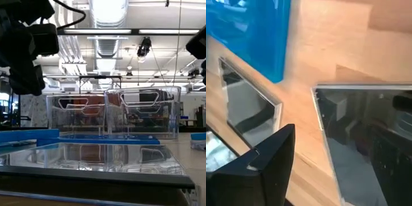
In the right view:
Input: Within 0.8 inches, is the end effector aimed at the grey case at column 351, row 137? Return a boolean.
Output: false
Input: please estimate depth for the grey case at column 351, row 137
I need it in inches. Digits only.
Output: 6.5
